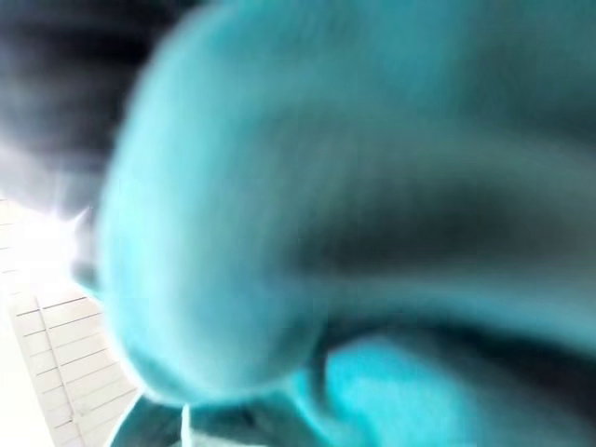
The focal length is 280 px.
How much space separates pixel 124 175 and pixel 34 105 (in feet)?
0.091

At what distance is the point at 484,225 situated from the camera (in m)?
0.045

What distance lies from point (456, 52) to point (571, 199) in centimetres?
2.9

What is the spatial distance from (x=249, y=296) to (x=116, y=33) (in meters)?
0.052

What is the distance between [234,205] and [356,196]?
20mm

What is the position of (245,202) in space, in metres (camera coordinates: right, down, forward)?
(-0.007, -0.005, 0.046)

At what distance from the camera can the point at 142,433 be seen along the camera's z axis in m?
0.078

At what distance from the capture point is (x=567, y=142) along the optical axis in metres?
0.043

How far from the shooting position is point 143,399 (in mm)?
81

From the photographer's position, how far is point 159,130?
0.144ft

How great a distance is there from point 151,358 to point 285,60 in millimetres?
59

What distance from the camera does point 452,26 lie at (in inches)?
1.64

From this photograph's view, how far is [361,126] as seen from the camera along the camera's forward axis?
1.79 inches

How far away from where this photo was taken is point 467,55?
43 mm

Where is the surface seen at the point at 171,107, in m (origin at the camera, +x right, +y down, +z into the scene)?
(-0.018, -0.020, 0.043)

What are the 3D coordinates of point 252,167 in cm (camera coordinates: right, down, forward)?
(-0.6, -1.1, 4.5)

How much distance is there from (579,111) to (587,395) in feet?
0.147

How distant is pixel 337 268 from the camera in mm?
48
